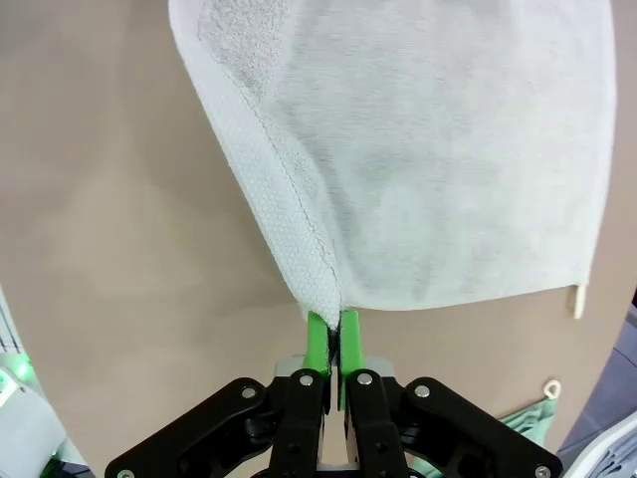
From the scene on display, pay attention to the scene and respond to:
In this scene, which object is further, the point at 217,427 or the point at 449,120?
the point at 449,120

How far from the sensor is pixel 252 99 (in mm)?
180

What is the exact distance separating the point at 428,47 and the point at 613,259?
265mm

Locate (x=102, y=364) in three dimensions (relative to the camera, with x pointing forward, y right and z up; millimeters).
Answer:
(226, -164, -88)

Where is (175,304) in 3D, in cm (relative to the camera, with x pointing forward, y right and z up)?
(21.6, -9.2, -3.6)

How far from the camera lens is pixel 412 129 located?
197 millimetres

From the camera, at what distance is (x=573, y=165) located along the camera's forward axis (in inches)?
8.61

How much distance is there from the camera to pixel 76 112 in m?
0.17

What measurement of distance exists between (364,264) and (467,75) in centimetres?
13.5

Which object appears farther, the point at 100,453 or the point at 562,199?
the point at 100,453

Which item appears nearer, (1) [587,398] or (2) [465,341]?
(2) [465,341]

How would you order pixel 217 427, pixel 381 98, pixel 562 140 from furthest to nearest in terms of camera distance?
pixel 562 140
pixel 381 98
pixel 217 427

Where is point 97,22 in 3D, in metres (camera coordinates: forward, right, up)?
(0.148, -0.128, 0.129)

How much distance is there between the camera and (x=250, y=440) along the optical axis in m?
0.10

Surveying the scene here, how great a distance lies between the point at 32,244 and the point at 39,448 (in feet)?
1.22

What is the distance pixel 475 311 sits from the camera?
252mm

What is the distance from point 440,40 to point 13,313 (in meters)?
0.35

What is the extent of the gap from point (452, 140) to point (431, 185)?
3.1cm

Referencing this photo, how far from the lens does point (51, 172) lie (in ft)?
0.57

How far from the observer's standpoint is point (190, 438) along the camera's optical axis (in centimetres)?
8.0

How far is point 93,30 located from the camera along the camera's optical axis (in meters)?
0.15

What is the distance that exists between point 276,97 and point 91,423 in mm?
304

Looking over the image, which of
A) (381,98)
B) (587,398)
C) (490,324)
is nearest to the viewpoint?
(381,98)
